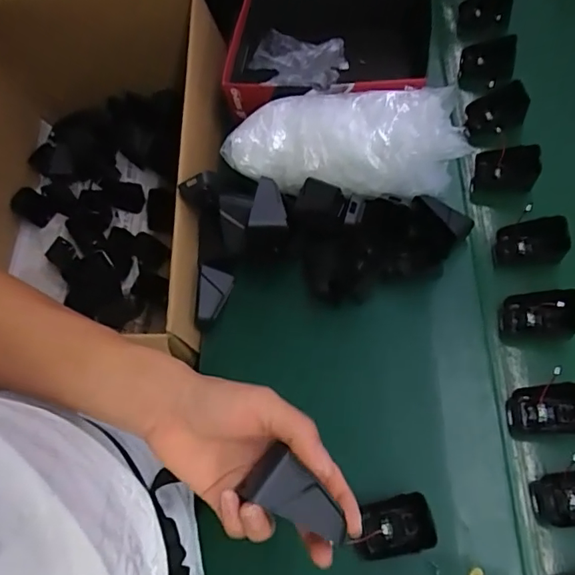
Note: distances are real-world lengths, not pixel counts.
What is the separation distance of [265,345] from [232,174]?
0.616 feet

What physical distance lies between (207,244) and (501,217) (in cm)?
33.5

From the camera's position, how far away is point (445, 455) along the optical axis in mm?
491

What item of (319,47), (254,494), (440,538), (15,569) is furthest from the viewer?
(319,47)

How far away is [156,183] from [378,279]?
1.639 ft

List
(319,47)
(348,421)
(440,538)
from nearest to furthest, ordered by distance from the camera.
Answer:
(440,538)
(348,421)
(319,47)

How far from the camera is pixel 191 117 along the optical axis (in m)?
0.772

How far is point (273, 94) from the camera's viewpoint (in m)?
0.590

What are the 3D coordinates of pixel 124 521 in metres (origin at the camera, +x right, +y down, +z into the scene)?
(-0.102, 0.147, 0.328)

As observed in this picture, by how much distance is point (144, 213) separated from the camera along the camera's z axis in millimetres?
878

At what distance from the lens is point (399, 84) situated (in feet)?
1.862

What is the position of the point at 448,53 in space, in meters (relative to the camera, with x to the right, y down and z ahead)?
(0.230, -0.334, 0.746)

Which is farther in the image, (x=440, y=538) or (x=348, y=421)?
(x=348, y=421)

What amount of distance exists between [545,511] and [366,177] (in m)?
0.355

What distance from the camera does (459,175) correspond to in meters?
0.589

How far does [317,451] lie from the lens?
1.040 ft

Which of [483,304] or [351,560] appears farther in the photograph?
[483,304]

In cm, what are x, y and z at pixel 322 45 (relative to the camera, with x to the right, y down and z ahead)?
(4.6, -31.8, 68.7)

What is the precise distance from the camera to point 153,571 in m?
0.331

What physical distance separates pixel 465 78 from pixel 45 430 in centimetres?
65.2

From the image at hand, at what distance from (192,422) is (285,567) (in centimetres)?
23.0

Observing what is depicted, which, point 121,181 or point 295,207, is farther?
point 121,181

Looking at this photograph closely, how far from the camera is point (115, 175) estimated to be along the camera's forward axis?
0.899m
